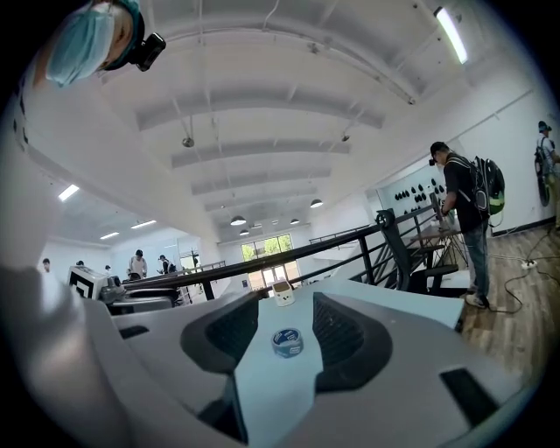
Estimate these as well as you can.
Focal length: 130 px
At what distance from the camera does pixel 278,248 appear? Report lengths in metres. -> 6.36 m
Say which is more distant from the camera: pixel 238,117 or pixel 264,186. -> pixel 264,186
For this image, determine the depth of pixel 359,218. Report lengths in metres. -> 4.91 m
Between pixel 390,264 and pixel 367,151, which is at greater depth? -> pixel 367,151
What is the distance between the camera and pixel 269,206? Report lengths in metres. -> 6.38 m
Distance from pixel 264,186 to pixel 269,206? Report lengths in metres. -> 1.26 m
